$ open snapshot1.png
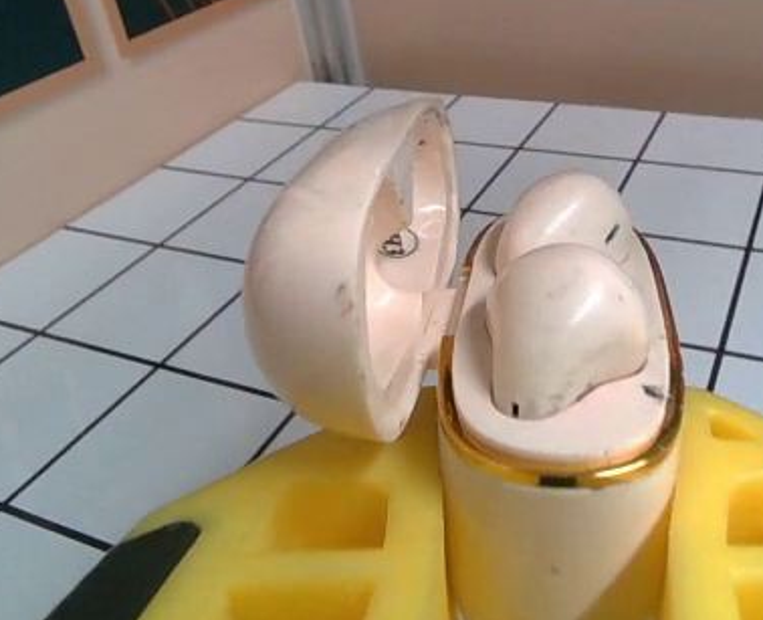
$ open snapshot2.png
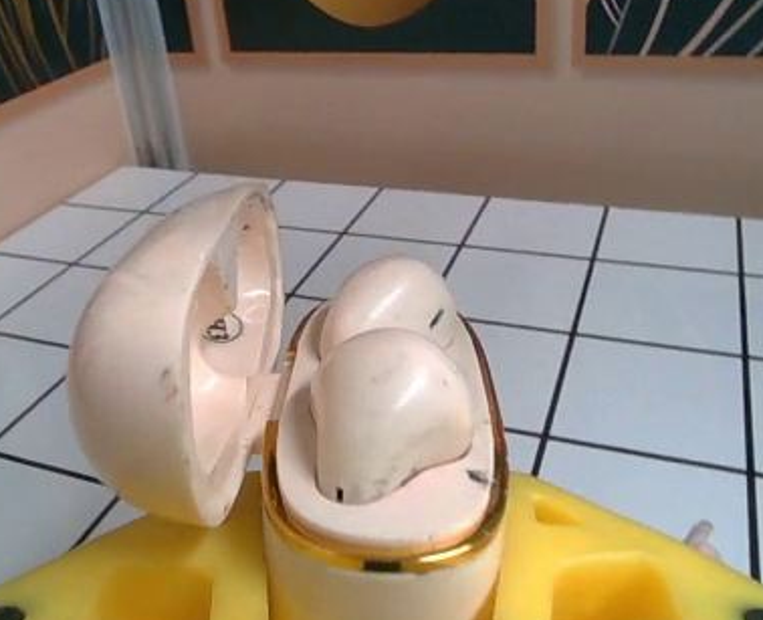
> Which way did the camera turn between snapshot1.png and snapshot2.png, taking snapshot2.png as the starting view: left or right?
left
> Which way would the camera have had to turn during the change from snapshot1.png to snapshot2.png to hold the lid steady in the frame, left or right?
left
